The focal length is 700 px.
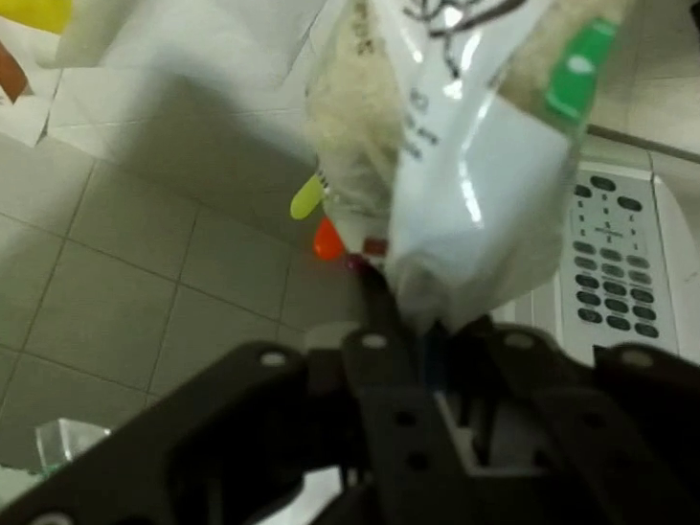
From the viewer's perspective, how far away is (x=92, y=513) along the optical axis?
0.276 ft

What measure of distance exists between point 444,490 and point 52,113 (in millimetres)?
612

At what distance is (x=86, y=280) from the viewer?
1.968 feet

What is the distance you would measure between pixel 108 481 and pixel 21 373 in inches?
20.09

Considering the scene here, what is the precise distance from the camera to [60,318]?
1.883ft

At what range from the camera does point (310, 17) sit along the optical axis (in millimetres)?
465

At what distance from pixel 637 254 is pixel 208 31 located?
12.82 inches

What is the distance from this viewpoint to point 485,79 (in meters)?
0.127

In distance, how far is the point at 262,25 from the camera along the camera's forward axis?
1.575ft

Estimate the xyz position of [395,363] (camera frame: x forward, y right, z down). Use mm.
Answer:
(123, 8, 17)

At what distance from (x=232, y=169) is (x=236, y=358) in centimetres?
53.8

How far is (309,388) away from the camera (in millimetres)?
122

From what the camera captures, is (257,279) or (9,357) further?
(257,279)

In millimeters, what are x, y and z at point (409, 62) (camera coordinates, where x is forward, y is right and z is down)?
(134, 11, -38)

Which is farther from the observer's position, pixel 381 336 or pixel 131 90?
pixel 131 90

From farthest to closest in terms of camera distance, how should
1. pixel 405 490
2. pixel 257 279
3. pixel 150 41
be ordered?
pixel 257 279, pixel 150 41, pixel 405 490

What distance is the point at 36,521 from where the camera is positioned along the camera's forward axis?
82mm

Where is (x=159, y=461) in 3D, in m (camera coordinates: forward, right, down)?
(0.093, -0.026, 0.027)

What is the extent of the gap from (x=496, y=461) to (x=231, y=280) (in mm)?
570

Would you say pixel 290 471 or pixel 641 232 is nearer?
pixel 290 471

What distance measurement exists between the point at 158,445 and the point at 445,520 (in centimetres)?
4.1

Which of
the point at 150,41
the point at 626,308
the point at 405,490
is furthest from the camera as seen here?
the point at 150,41

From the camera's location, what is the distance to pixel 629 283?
0.448 meters
